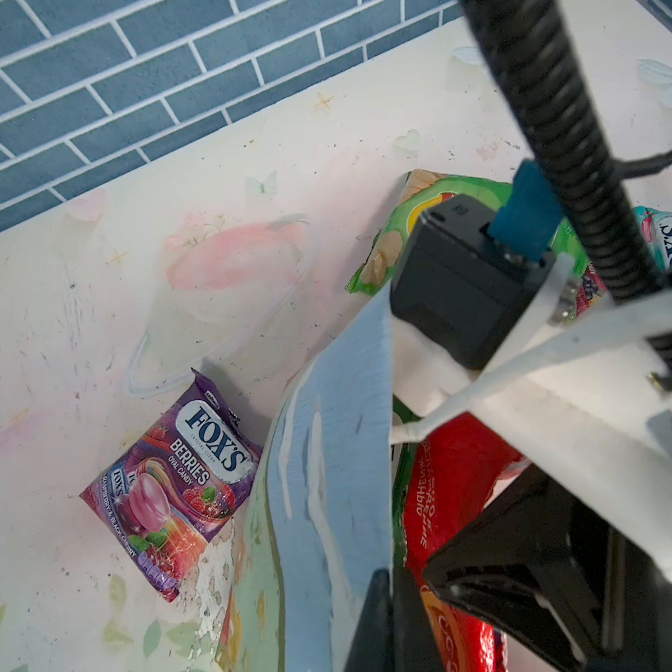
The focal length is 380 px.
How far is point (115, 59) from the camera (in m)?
0.424
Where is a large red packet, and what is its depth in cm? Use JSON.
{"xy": [167, 495], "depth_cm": 34.4}
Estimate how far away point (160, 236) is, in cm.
46.7
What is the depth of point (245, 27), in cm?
45.3
